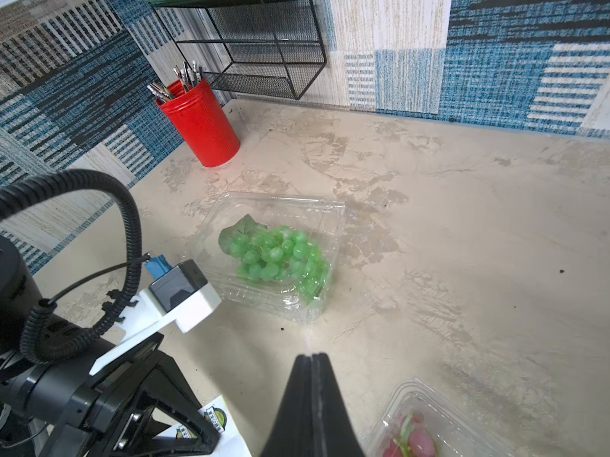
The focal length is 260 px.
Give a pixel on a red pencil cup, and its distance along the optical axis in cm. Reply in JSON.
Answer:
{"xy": [202, 122], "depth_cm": 54.3}

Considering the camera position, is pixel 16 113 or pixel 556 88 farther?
pixel 16 113

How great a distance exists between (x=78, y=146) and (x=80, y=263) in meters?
0.258

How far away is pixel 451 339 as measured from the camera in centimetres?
28.0

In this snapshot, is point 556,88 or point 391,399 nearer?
point 391,399

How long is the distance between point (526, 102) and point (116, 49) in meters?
0.849

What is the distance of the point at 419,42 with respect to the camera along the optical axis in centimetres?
44.2

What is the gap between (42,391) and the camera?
17.1 centimetres

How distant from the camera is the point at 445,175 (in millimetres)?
405

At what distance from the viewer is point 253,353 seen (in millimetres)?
335

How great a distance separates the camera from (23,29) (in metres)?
0.498

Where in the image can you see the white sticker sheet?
(235, 445)

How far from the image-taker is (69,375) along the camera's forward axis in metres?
0.176

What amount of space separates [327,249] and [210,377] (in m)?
0.222

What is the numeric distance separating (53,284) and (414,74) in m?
0.821

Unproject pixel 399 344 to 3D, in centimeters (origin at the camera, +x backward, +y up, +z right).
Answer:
(-29.2, -12.4, 10.9)

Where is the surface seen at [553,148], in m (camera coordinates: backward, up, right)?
(-0.375, 0.113, 0.374)

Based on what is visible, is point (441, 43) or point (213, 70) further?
point (213, 70)

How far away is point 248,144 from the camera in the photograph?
2.066 feet
